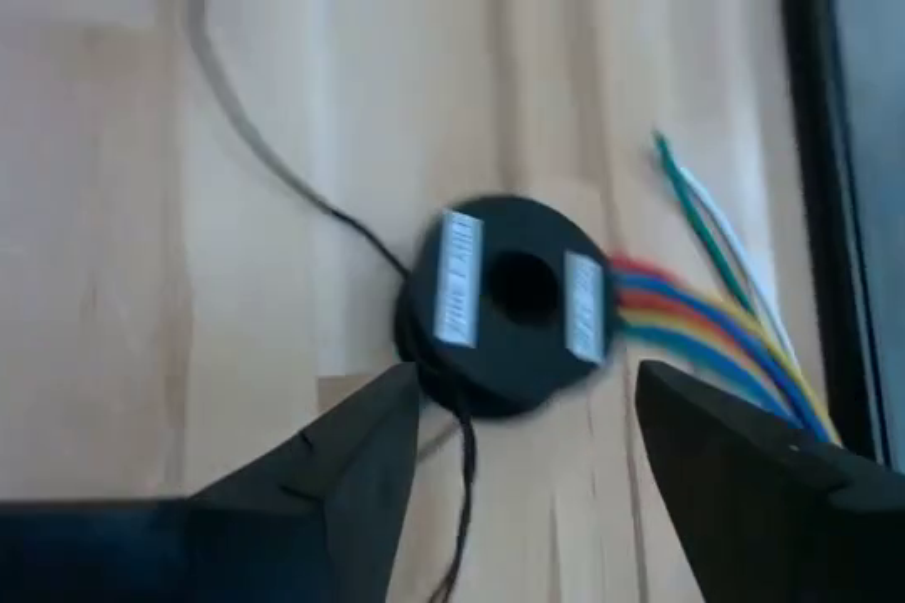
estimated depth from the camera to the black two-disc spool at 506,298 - 174 millimeters
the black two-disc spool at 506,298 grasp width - 62 millimeters
